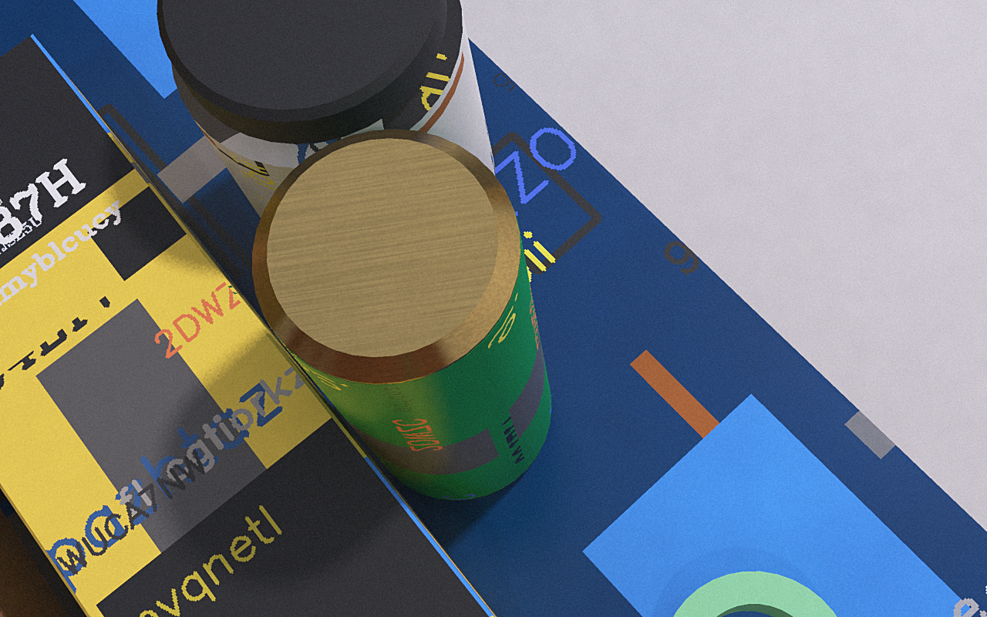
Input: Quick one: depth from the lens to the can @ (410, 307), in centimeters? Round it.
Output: 25 centimeters
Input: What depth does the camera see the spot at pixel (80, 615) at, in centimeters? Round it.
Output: 37 centimeters
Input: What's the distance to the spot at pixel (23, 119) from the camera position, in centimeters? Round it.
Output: 34 centimeters
